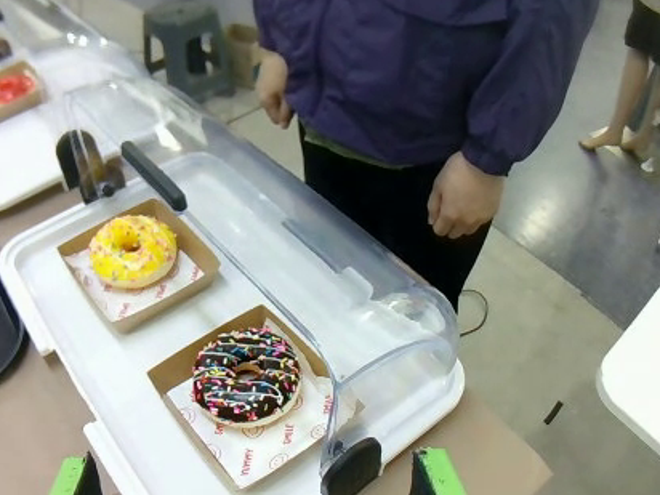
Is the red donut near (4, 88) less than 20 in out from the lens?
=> nope
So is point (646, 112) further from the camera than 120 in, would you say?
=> nope
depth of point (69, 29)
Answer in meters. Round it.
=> 0.69
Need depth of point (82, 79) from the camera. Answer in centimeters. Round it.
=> 61
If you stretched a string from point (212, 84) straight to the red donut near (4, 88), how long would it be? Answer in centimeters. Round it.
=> 183
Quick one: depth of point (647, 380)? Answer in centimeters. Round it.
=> 54
